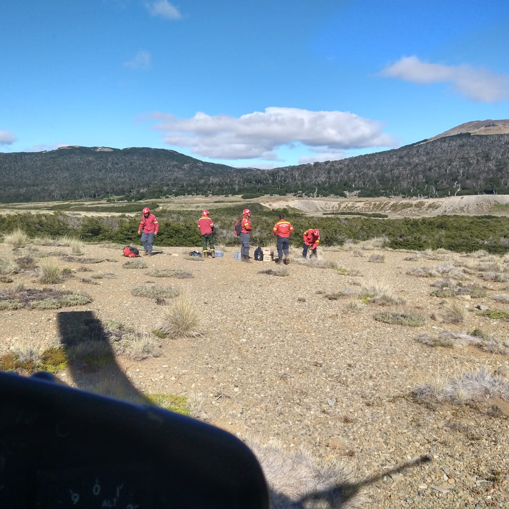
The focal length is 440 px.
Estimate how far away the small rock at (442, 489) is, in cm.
351.8
